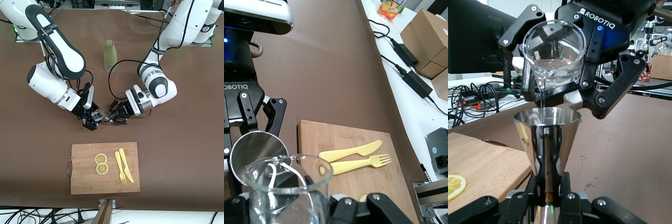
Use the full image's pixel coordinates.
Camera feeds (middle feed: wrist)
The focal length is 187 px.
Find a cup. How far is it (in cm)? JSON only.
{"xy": [258, 152], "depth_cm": 18.7}
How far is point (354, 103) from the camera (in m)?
0.501
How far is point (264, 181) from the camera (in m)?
0.136
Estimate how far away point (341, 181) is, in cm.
34.3
